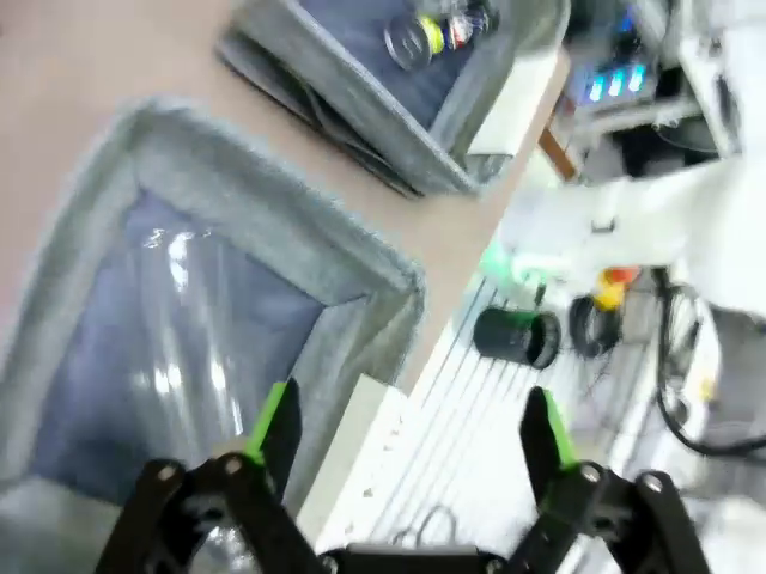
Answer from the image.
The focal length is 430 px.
What's the span of the black can at (524,337) along its longest direction, in millimetres?

129 millimeters

I'm about to grab the black can at (524,337). How wide is it, in millimetres?

71 millimeters

Distance of the black can at (524,337) from the lens, in millimetres?

571 millimeters

